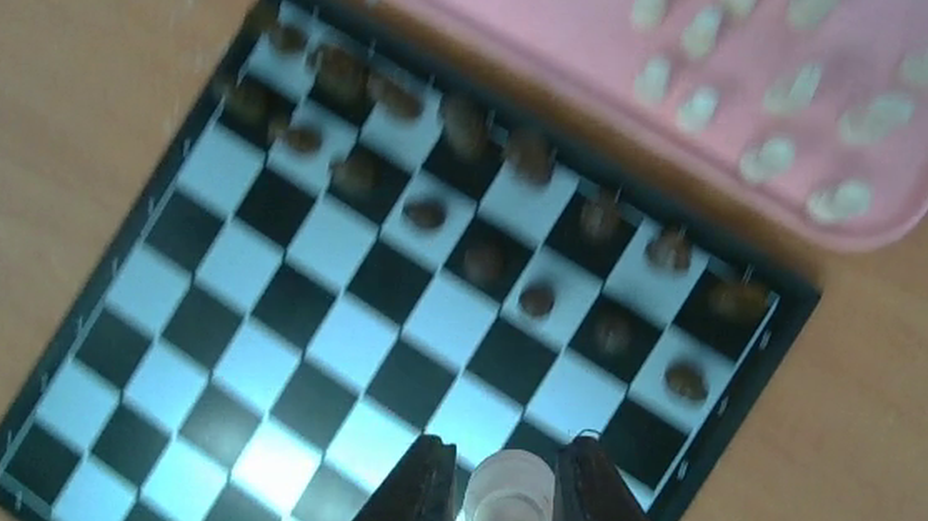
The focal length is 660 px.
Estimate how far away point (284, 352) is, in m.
0.29
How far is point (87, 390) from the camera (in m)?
0.30
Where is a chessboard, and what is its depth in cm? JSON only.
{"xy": [365, 258], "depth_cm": 28.8}
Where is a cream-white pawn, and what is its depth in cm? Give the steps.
Location: (865, 125)
Endpoints: (840, 137), (912, 101)
Span in the image = √((912 − 840)² + (137 − 101)²) = 80 px
True span ≈ 3.4 cm
Distance from the camera = focal length × true span ÷ span in the image = 660 × 3.4 ÷ 80 = 28.1 cm
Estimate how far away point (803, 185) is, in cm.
28.3
